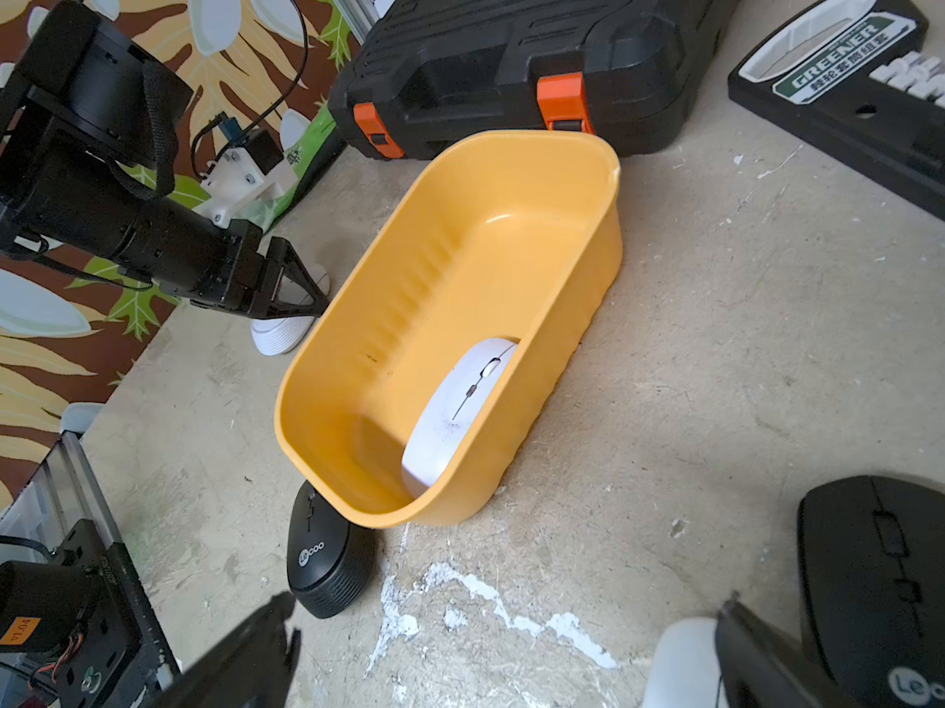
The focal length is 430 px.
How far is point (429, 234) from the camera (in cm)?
34.1
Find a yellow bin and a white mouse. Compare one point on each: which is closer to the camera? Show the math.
Yellow bin: pixel (492, 257), depth ≈ 34.7 cm
White mouse: pixel (458, 400), depth ≈ 27.1 cm
Compare the depths: 27.1 < 34.7
Closer to the camera: white mouse
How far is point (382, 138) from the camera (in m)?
0.443
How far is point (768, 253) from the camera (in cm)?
24.5
